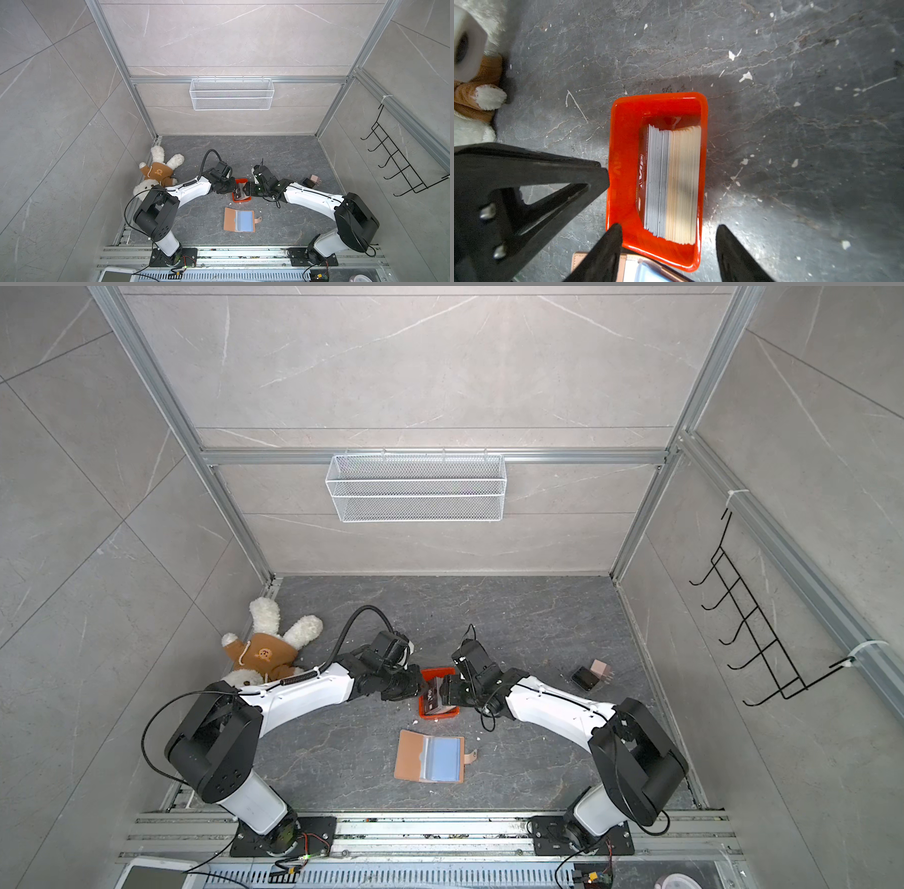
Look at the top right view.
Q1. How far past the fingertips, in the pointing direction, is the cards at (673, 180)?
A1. 4.0 cm

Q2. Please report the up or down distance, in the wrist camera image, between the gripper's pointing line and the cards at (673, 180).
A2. up by 0.3 cm

